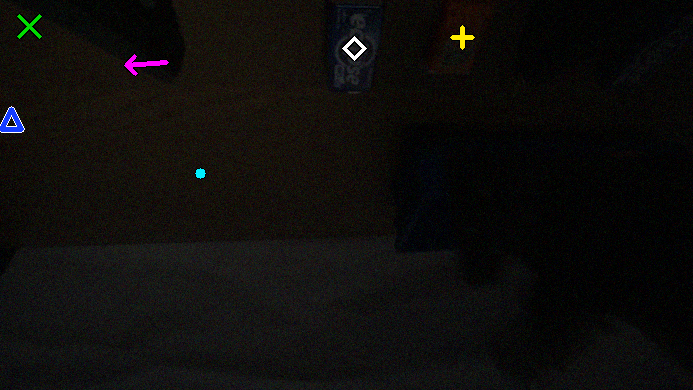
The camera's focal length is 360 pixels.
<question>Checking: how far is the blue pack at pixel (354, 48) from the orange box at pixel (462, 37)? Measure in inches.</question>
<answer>3.2</answer>
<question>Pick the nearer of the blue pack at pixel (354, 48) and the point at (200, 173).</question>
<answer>blue pack at pixel (354, 48)</answer>
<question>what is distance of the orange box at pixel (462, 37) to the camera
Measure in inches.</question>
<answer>10.4</answer>
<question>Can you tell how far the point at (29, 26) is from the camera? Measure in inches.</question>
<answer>10.2</answer>
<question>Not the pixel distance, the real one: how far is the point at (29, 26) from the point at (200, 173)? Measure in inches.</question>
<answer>8.1</answer>
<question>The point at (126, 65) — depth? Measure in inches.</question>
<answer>11.5</answer>
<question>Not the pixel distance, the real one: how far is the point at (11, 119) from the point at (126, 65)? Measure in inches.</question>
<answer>5.9</answer>
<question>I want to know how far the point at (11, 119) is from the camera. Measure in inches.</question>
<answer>13.3</answer>
